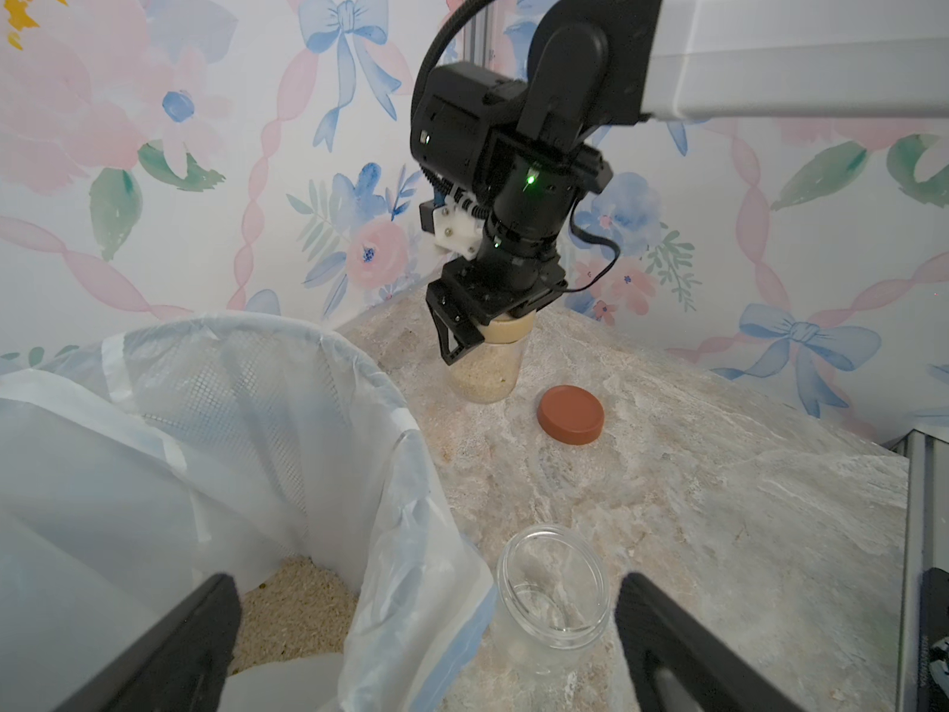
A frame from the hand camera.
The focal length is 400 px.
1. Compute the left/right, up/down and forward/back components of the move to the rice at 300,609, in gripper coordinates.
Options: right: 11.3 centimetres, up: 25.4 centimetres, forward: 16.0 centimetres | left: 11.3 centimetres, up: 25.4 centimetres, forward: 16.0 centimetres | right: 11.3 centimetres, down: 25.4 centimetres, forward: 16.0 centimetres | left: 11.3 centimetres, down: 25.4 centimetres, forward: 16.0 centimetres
left: 11.3 centimetres, down: 25.4 centimetres, forward: 16.0 centimetres
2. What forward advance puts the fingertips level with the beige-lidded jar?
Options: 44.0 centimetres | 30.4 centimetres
30.4 centimetres
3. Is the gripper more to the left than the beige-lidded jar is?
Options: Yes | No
Yes
